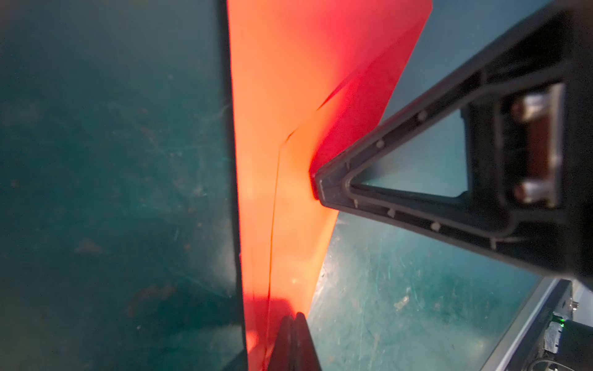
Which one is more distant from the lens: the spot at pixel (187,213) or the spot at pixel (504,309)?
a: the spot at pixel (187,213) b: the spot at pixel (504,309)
b: the spot at pixel (504,309)
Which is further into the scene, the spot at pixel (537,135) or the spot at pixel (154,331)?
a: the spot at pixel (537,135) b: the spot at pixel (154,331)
b: the spot at pixel (154,331)
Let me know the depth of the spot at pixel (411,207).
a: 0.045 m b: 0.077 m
b: 0.077 m
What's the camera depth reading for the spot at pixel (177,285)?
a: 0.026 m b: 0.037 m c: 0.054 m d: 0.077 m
d: 0.077 m
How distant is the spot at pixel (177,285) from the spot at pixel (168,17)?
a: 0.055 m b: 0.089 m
b: 0.089 m
